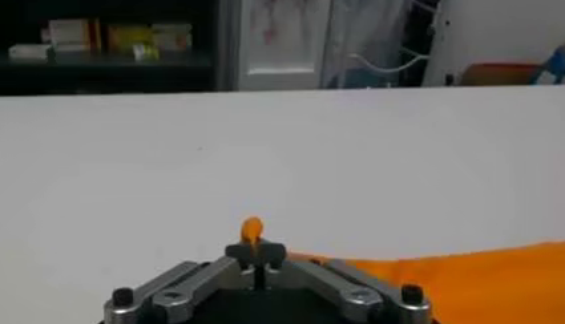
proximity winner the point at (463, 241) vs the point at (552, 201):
The point at (463, 241)
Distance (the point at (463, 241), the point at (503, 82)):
200 cm
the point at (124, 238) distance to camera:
27 cm
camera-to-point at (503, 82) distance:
206 cm
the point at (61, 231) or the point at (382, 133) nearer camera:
The point at (61, 231)
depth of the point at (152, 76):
166 cm
